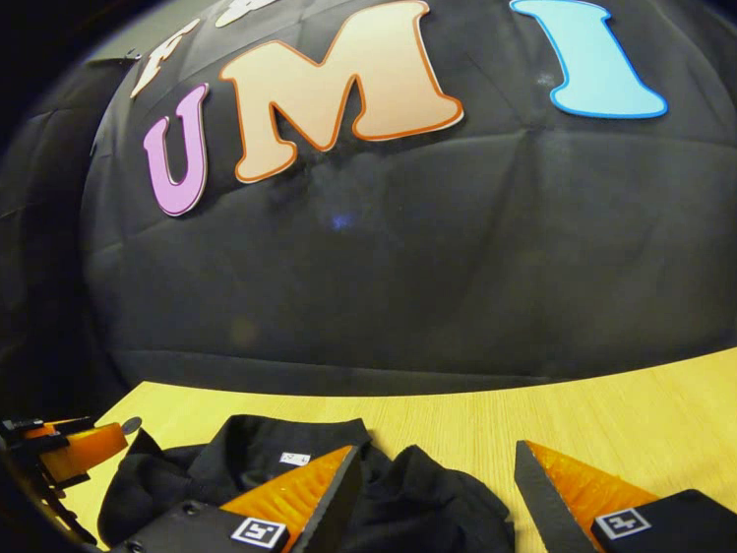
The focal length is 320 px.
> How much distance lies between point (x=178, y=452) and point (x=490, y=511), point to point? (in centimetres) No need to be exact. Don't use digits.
Thirty-four centimetres
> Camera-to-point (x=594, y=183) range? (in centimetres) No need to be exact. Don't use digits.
Thirty-one centimetres
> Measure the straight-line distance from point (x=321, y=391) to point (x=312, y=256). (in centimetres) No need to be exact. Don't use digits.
Twenty-six centimetres
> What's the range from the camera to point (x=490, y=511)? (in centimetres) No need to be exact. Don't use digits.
Fifteen centimetres
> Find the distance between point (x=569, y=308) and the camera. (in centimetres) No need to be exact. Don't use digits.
Thirty-six centimetres
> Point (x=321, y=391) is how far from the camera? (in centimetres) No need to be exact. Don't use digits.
Fifty-two centimetres
